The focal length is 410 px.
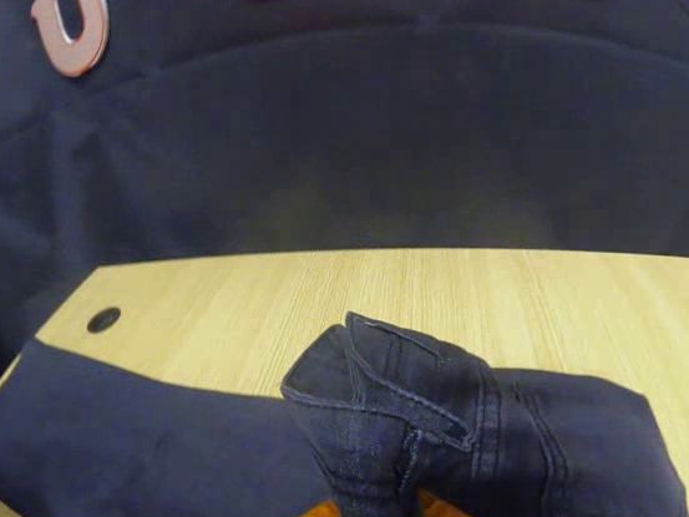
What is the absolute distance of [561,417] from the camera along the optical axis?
7.51 inches

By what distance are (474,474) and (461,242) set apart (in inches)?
13.94

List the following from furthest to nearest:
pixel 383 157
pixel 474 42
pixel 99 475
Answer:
pixel 383 157 > pixel 474 42 > pixel 99 475

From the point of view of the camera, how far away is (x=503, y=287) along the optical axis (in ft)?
1.304

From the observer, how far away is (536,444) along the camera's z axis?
17.3cm

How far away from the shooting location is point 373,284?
43.4cm

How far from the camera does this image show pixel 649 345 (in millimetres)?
285

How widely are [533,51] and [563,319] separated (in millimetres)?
300

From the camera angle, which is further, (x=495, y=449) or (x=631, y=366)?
(x=631, y=366)

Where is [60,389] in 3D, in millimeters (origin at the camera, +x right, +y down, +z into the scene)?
(-308, 138, 329)

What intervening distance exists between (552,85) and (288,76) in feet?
0.874

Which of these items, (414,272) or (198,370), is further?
(414,272)

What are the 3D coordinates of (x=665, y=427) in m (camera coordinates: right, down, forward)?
(0.248, 0.134, 0.209)

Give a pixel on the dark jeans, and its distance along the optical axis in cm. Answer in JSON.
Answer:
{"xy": [396, 417], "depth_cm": 16.3}

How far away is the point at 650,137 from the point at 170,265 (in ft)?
2.124

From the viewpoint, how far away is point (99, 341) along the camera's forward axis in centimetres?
42.5

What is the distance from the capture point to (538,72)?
0.323 m

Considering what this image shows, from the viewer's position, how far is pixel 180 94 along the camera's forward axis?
42.7 centimetres
